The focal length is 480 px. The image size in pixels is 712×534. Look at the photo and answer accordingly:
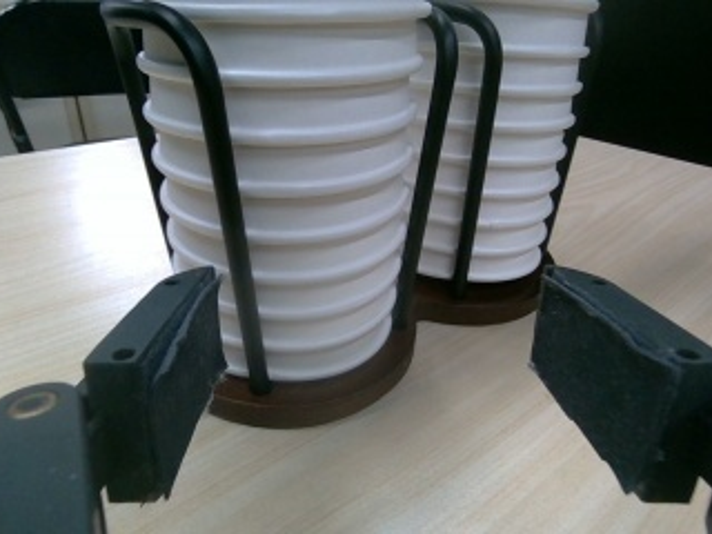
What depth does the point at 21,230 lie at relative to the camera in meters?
0.280

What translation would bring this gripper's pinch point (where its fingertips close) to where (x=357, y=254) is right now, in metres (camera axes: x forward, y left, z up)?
(0.040, 0.004, 0.010)

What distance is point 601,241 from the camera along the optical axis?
1.008 feet

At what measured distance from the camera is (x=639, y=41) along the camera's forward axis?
695 mm

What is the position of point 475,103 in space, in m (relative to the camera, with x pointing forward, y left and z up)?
(0.186, -0.045, 0.062)

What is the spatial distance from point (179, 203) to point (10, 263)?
0.564 feet

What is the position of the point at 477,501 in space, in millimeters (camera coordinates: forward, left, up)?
(147, -36, -71)

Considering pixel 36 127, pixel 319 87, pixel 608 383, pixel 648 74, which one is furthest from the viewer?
pixel 36 127

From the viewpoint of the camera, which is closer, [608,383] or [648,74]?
[608,383]

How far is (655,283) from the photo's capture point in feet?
0.870

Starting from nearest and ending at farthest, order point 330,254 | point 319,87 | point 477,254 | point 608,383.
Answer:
point 608,383, point 319,87, point 330,254, point 477,254

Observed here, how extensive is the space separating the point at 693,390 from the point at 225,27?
115mm

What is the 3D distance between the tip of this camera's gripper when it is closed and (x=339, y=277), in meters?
0.039

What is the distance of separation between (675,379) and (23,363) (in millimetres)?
212

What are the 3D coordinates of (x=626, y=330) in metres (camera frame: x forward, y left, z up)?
(0.077, -0.042, -0.010)

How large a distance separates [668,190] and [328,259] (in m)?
0.358

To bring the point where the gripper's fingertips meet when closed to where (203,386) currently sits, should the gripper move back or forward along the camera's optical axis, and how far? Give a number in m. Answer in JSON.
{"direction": "back", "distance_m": 0.024}

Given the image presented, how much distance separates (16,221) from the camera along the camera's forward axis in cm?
28.9

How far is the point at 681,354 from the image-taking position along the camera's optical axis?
70 millimetres

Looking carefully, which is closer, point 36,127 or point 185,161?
point 185,161

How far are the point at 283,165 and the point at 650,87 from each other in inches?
29.73

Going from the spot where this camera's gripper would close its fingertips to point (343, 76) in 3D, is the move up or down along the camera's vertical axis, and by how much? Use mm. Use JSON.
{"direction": "up", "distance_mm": 54}

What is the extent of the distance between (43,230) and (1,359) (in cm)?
12.4

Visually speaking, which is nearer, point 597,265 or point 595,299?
point 595,299

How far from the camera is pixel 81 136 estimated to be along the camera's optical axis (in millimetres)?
1314

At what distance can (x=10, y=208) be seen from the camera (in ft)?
1.002

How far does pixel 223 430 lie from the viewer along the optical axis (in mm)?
163
